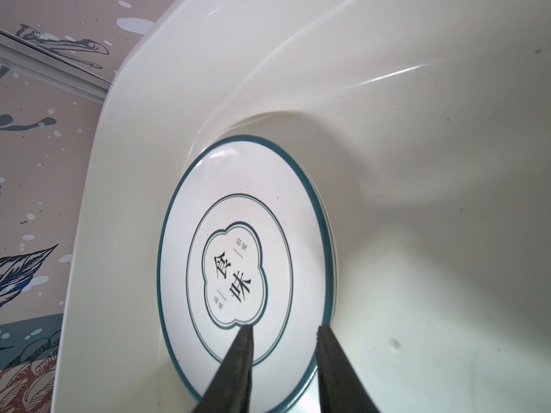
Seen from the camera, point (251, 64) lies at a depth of 0.149 metres.
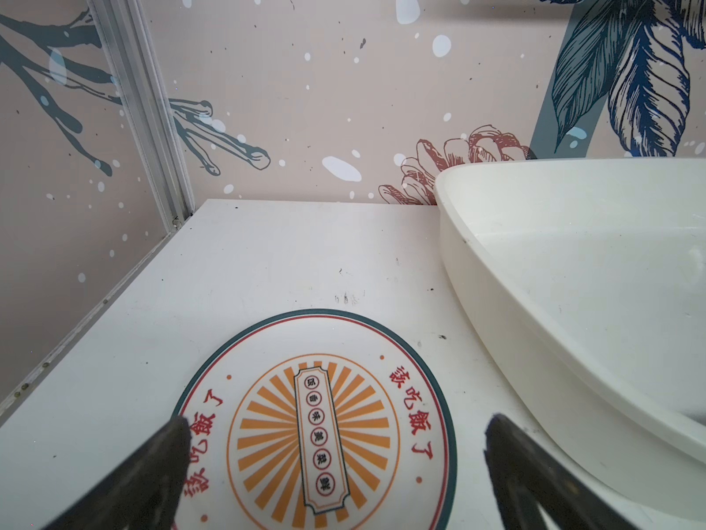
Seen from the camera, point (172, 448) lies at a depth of 0.083 metres.
